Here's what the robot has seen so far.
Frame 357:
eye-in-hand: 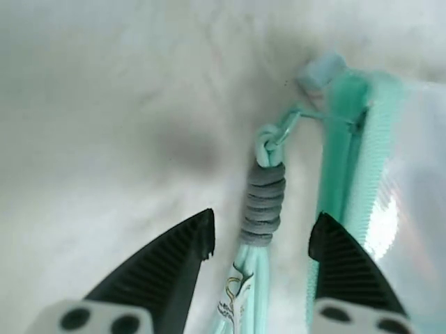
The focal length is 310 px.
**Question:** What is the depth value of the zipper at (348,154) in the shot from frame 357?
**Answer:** roughly 13.7 cm

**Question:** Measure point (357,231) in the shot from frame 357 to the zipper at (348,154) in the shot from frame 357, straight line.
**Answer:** roughly 3.5 cm

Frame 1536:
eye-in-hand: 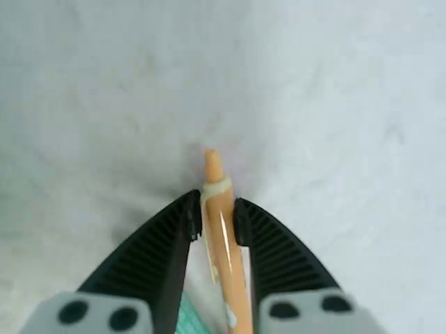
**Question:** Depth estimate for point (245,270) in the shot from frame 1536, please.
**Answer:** roughly 16.1 cm

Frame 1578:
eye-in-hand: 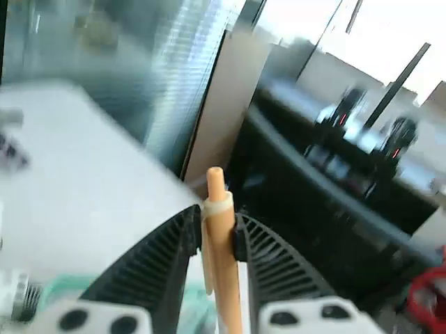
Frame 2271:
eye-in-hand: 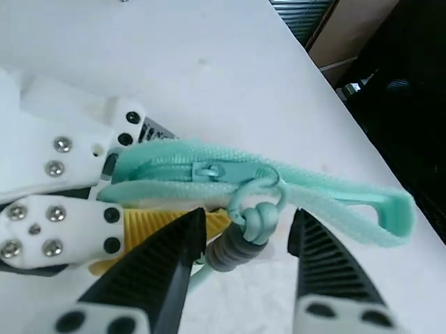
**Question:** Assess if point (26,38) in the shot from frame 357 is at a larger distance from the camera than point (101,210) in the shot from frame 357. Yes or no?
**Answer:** no

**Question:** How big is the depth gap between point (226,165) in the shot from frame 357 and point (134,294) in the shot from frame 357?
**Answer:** roughly 7.0 cm

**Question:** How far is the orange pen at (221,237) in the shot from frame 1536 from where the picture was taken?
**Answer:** roughly 13.8 cm

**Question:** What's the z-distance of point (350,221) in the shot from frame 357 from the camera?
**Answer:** roughly 13.8 cm

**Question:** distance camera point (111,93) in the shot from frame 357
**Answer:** roughly 13.5 cm

